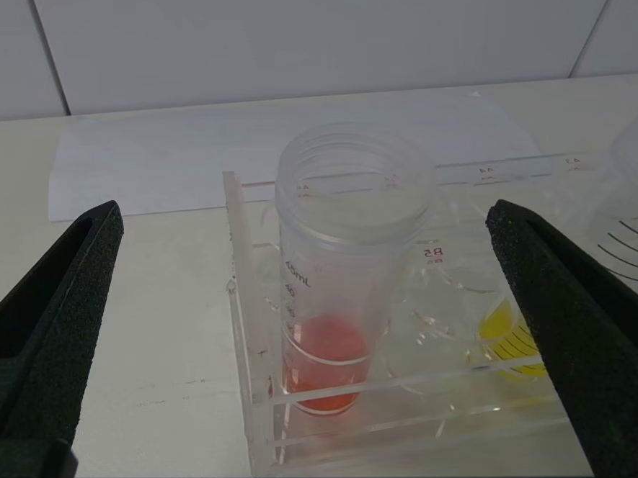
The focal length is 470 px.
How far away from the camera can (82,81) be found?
1.000ft

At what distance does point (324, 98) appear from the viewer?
0.351m

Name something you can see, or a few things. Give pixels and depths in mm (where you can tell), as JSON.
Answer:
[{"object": "red test tube", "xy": [350, 262]}, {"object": "white sheet", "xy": [138, 161], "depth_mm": 278}, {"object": "clear rack", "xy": [246, 334]}]

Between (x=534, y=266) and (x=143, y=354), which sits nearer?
(x=534, y=266)

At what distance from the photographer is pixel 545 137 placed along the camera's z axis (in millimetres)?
339

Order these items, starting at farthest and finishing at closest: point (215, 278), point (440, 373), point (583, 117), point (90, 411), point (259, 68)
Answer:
point (583, 117) > point (259, 68) > point (215, 278) > point (440, 373) > point (90, 411)

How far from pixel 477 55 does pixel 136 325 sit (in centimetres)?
31.8

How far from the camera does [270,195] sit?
0.893ft

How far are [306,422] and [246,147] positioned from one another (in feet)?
0.598

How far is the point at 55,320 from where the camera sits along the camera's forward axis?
0.249ft

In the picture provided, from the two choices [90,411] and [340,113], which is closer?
[90,411]

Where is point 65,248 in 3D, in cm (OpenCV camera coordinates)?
(-5.3, 0.2, 9.2)

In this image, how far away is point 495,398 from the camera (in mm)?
197

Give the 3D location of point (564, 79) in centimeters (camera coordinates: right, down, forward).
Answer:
(20.1, -13.2, 40.2)

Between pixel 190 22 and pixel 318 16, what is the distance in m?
0.086

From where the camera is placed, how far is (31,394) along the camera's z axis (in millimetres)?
67

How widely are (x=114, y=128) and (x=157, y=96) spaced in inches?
1.88

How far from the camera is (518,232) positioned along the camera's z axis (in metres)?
0.111
